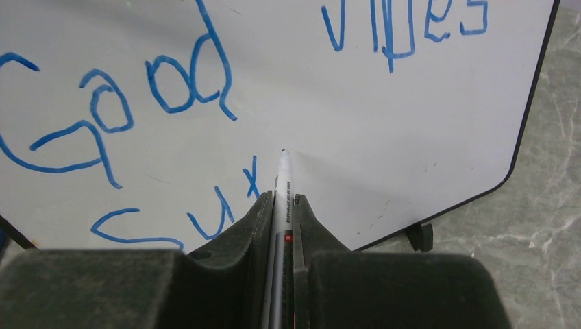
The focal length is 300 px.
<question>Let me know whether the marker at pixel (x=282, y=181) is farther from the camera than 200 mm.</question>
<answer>No</answer>
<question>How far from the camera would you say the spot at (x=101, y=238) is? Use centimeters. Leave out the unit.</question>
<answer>20.4</answer>
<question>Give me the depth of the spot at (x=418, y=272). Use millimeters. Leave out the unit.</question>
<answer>33</answer>
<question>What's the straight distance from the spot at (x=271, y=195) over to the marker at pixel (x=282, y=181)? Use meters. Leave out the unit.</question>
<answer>0.015</answer>
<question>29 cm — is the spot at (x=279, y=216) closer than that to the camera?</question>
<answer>Yes</answer>
